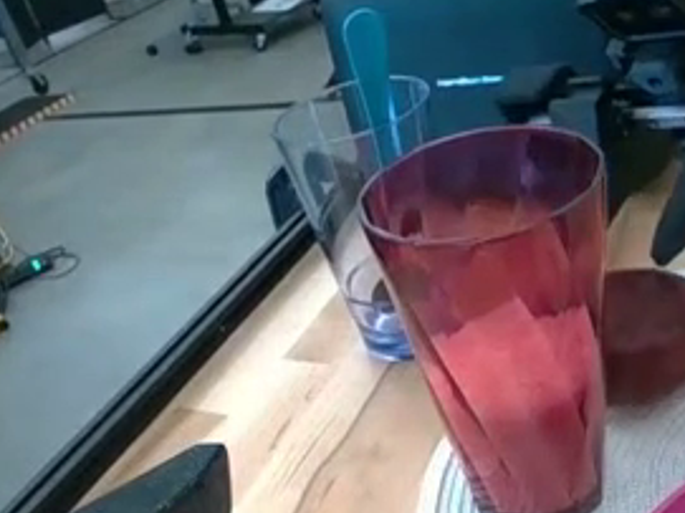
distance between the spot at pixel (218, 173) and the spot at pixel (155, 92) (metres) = 1.37
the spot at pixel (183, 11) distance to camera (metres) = 5.40
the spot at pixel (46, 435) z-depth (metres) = 2.01
